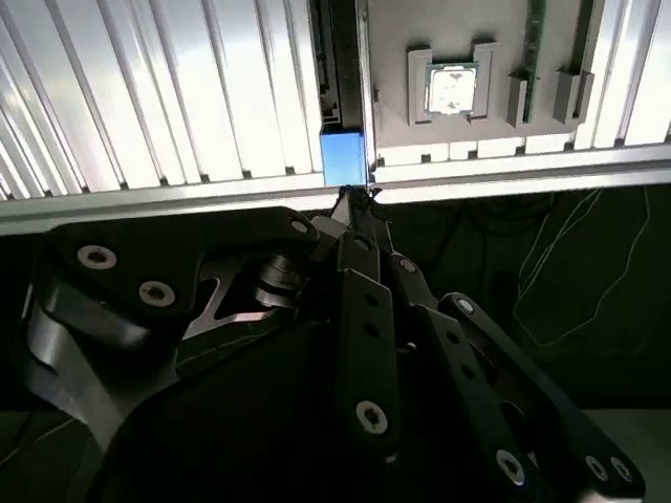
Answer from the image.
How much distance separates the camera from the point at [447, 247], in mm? 1347 mm
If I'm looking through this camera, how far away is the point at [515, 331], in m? 1.514 m
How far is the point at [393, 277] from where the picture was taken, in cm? 12.0 cm
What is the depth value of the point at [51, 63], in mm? 333 mm
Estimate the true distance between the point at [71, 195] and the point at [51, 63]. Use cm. 11.9 cm
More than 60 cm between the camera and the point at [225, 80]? no
